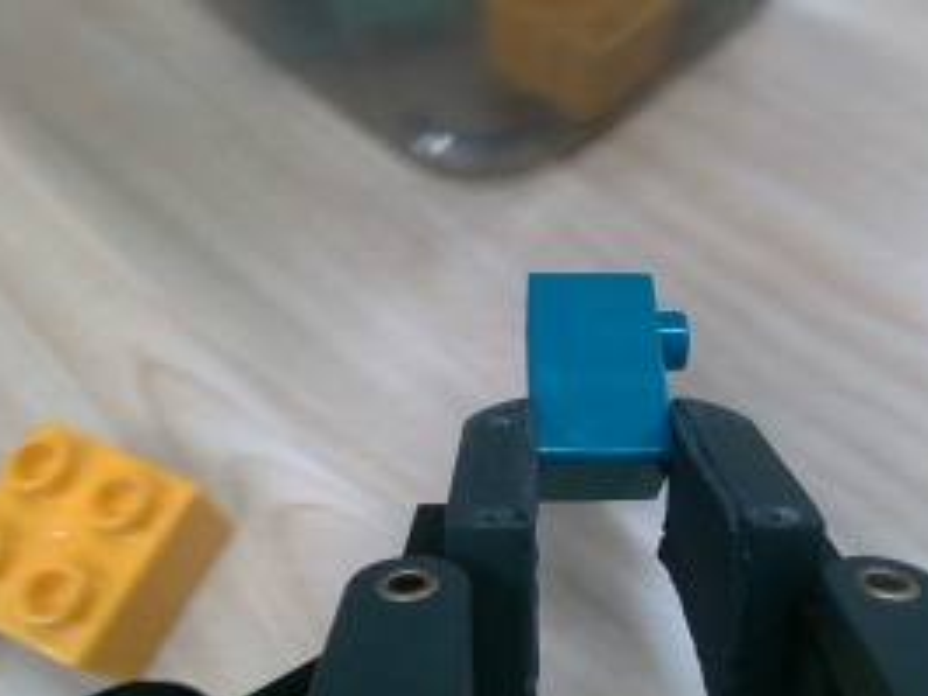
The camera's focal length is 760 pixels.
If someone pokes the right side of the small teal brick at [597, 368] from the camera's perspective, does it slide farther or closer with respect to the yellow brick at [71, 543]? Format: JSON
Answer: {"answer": "closer"}
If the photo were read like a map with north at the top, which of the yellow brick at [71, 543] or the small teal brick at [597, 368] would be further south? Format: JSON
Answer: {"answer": "the yellow brick"}
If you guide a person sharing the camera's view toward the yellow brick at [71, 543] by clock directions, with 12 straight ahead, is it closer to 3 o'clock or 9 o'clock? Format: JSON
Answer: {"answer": "9 o'clock"}
